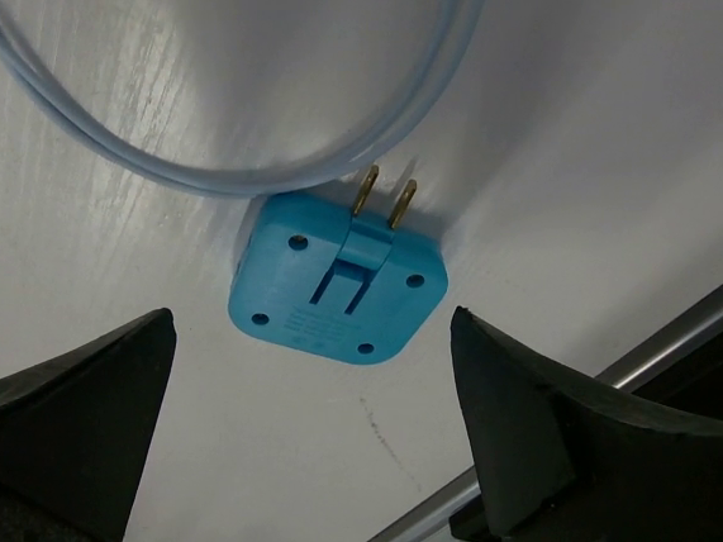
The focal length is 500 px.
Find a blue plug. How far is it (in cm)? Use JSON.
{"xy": [333, 283], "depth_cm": 15.8}
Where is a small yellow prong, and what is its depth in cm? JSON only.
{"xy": [400, 207], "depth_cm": 15.7}
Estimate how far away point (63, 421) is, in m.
0.09
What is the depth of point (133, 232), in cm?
16.5
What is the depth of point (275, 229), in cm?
14.7
